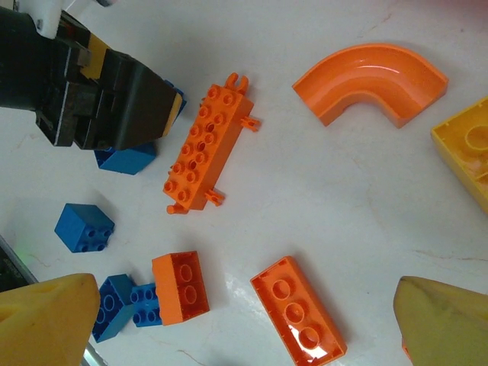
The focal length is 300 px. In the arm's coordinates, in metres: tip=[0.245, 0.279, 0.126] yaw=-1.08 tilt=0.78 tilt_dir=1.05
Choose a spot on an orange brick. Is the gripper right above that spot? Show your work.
Orange brick: at (299, 309)
Going straight down, the gripper lands at: (328, 262)
Error right in the picture ≈ -0.018 m
Error up in the picture ≈ -0.029 m
Picture right, in the arm's axes = (cos(yaw), sin(yaw)) = (cos(-1.08), sin(-1.08)) = (0.471, -0.882)
Picture up, in the arm's axes = (-sin(yaw), cos(yaw)) = (0.882, 0.471)
Move = error right · picture right + error up · picture up = -0.018 · (0.471, -0.882) + (-0.029) · (0.882, 0.471) = (-0.034, 0.002) m
New position = tip + move = (0.245, 0.279) + (-0.034, 0.002) = (0.211, 0.281) m
Length of the move = √((-0.034)² + 0.002²) = 0.034 m
Lined up (within 0.02 m)? 0.034 ≥ 0.02, so no
